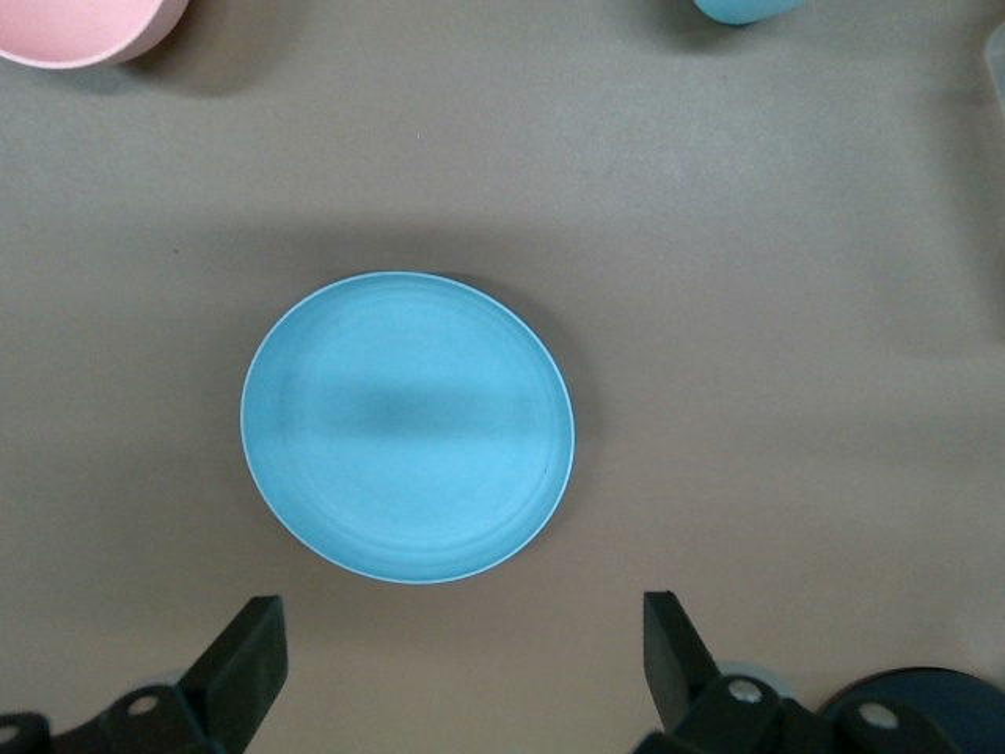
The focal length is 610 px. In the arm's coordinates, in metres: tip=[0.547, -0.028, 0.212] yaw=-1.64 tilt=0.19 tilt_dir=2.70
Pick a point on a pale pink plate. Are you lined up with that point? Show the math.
Pale pink plate: at (43, 32)
Where the gripper would land: (509, 377)
Gap right in the image ≈ -0.230 m
Gap up in the image ≈ 0.186 m
Image right, in the arm's axes = (cos(yaw), sin(yaw)) = (cos(-1.64), sin(-1.64)) = (-0.069, -0.998)
Image up, in the arm's axes = (-sin(yaw), cos(yaw)) = (0.998, -0.069)
Move = gap right · image right + gap up · image up = -0.230 · (-0.069, -0.998) + 0.186 · (0.998, -0.069) = (0.201, 0.217) m
Goal = tip + move = (0.547, -0.028) + (0.201, 0.217) = (0.748, 0.189) m
Length of the move = √(0.201² + 0.217²) = 0.296 m
Lined up (within 0.02 m)? 0.296 ≥ 0.02, so no
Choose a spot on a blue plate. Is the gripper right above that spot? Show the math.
Blue plate: at (410, 435)
Where the gripper would land: (509, 377)
Gap right in the image ≈ -0.062 m
Gap up in the image ≈ -0.039 m
Image right, in the arm's axes = (cos(yaw), sin(yaw)) = (cos(-1.64), sin(-1.64)) = (-0.069, -0.998)
Image up, in the arm's axes = (-sin(yaw), cos(yaw)) = (0.998, -0.069)
Move = gap right · image right + gap up · image up = -0.062 · (-0.069, -0.998) + (-0.039) · (0.998, -0.069) = (-0.035, 0.065) m
Goal = tip + move = (0.547, -0.028) + (-0.035, 0.065) = (0.512, 0.037) m
Length of the move = √((-0.035)² + 0.065²) = 0.074 m
Lined up (within 0.02 m)? 0.074 ≥ 0.02, so no
